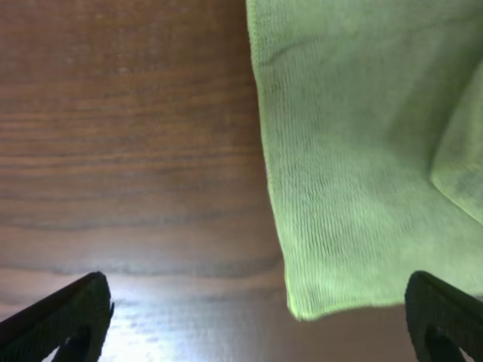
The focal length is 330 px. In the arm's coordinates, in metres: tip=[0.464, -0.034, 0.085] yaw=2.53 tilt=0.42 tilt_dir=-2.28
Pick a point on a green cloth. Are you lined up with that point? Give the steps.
Green cloth: pixel (418, 89)
Spot straight below the gripper: (245, 239)
Offset right in the image: about 0.090 m
Offset up in the image: about 0.083 m
Image right, in the arm's axes = (cos(yaw), sin(yaw)) = (cos(2.53), sin(2.53)) = (-0.819, 0.574)
Image up, in the arm's axes = (-sin(yaw), cos(yaw)) = (-0.574, -0.819)
Move = offset right * image right + offset up * image up = 0.090 * (-0.819, 0.574) + 0.083 * (-0.574, -0.819) = (-0.121, -0.016) m
New position = tip + move = (0.464, -0.034) + (-0.121, -0.016) = (0.343, -0.050) m
Distance to move = sqrt((-0.121)^2 + (-0.016)^2) = 0.122 m
Lined up (within 0.02 m)? 0.122 >= 0.02, so no
